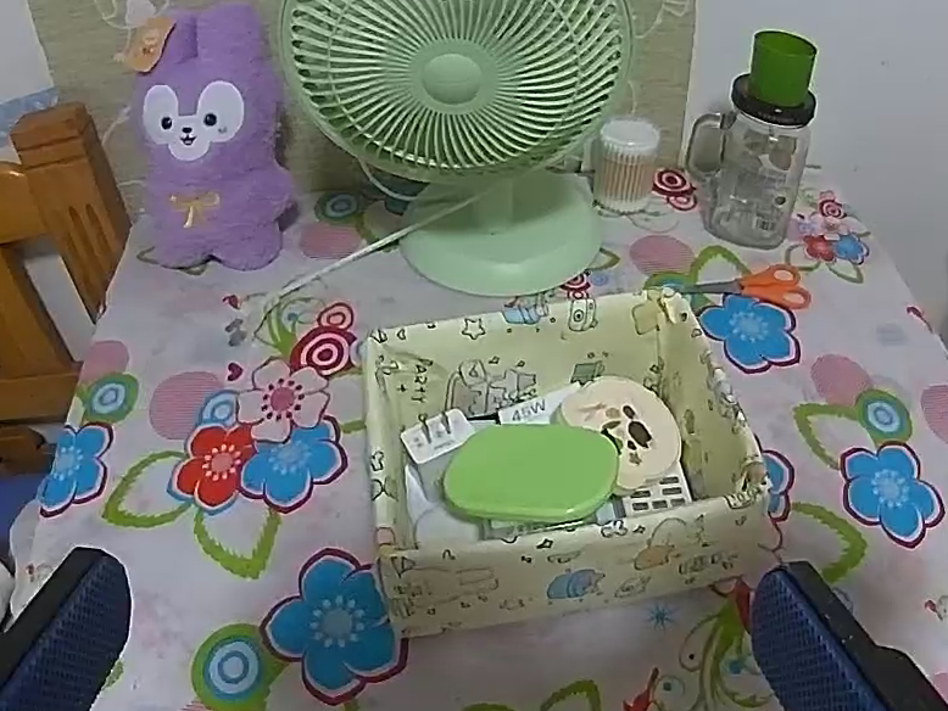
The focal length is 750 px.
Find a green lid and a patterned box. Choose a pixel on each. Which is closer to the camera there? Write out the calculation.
Green lid: at (782, 60), depth ≈ 49.8 cm
Patterned box: at (505, 356), depth ≈ 45.0 cm
Comparison: 45.0 < 49.8
Answer: patterned box
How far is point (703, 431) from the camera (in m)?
0.404
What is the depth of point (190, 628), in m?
0.406
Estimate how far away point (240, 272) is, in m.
0.637
